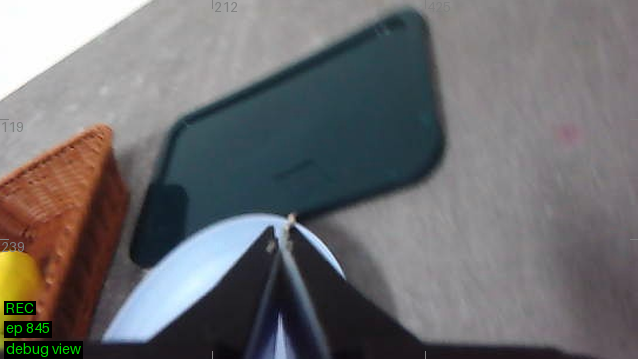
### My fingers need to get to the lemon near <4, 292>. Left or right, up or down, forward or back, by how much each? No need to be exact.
left: 21cm, down: 19cm and forward: 24cm

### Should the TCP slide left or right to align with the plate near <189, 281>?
left

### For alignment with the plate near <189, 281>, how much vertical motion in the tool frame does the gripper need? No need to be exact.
down: 15cm

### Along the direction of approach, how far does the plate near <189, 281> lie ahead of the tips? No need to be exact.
20cm

